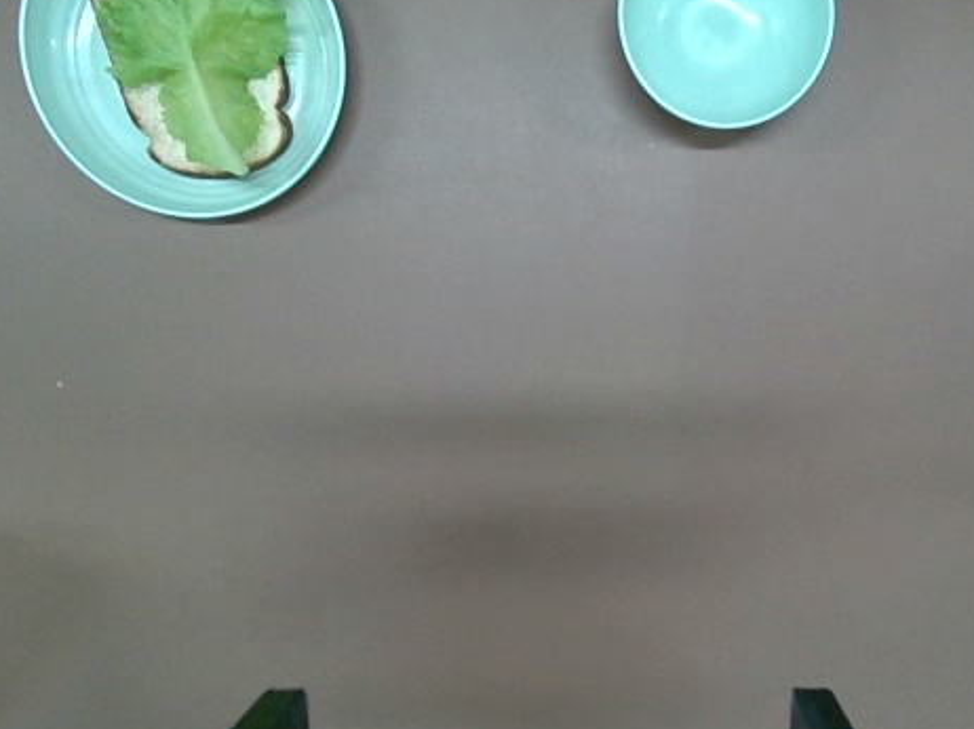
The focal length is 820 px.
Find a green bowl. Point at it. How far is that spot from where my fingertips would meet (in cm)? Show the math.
Where the fingertips would meet: pixel (552, 707), depth ≈ 16.4 cm
Green bowl: pixel (726, 15), depth ≈ 53.8 cm
Forward = object depth − fingertip depth = 53.8 − 16.4 = 37.4 cm
Right of the fingertips ≈ 9.2 cm
Down from the fingertips ≈ -31.6 cm
Distance = √(forward² + right² + down²) = √(37.4² + 9.2² + (-31.6)²) = 49.8 cm
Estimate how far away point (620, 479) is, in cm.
60.1
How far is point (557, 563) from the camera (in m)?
0.609
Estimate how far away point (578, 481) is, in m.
0.599
